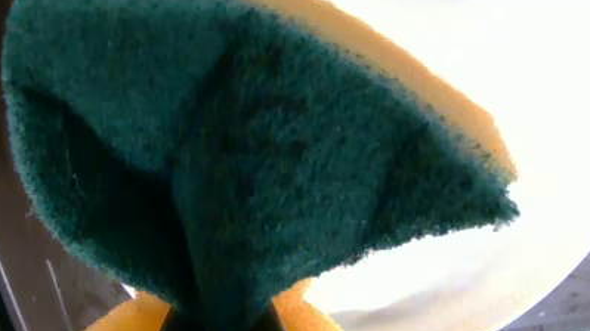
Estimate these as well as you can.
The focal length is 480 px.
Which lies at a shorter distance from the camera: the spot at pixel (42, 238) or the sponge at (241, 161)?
the sponge at (241, 161)
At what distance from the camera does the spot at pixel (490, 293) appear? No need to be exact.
21 centimeters
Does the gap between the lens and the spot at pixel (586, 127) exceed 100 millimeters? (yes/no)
yes
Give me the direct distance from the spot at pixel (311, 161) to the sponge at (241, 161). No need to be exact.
1 centimeter
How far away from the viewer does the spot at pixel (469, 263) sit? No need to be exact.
21 centimeters
